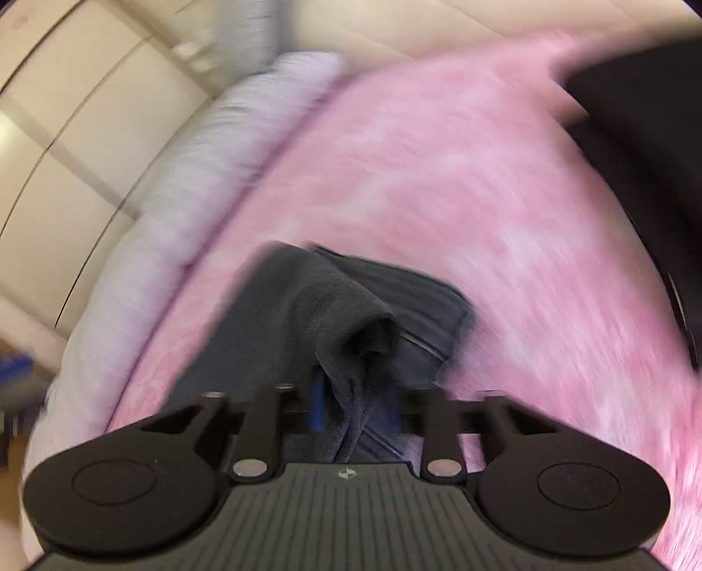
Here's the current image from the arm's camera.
Taking depth into account, the surface at x=535, y=223 and the surface at x=423, y=135 are 8.6 inches apart.
As far as I can tell, the surface at x=234, y=219 is 24.3 inches from the camera.
The camera is separated from the surface at x=119, y=180 by 55.1 inches.
The distance from the camera to the surface at x=389, y=98 minus the distance to the surface at x=423, y=135 comes out to 4.9 inches.
As far as I can tell, the surface at x=535, y=223 is 8.3 inches from the camera.
The surface at x=295, y=41 appears at a camera distance of 23.2 inches.
